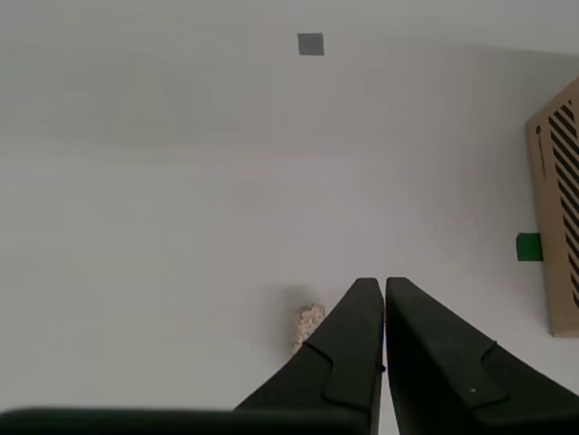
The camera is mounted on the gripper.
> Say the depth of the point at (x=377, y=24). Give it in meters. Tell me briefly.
In camera coordinates, the point at (x=377, y=24) has a depth of 0.481 m.
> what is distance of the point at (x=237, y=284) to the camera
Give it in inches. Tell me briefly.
The distance from the camera to the point at (x=237, y=284) is 16.1 in.
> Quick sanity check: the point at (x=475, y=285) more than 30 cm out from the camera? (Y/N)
Y
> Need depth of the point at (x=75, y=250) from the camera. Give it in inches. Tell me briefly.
The camera sees the point at (x=75, y=250) at a depth of 16.0 in.
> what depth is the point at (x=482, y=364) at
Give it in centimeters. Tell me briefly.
The camera is separated from the point at (x=482, y=364) by 6.6 cm.
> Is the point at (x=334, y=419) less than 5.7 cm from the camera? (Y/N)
Y
